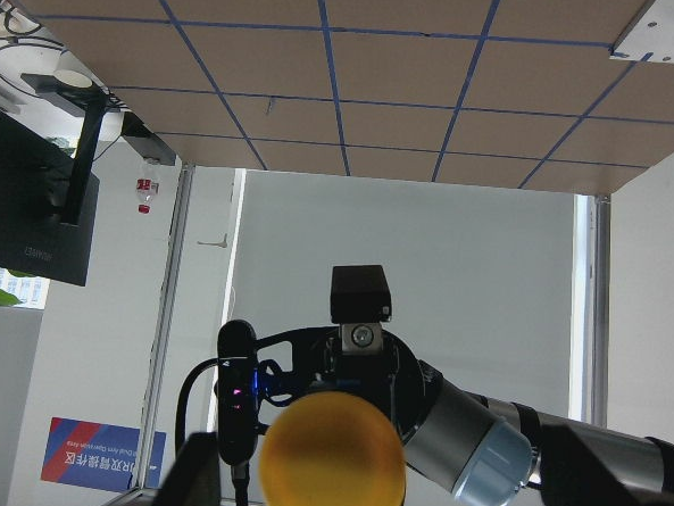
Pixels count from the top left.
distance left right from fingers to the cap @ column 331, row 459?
Left 0.014 meters
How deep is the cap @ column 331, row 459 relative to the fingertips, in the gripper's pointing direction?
0.014 meters
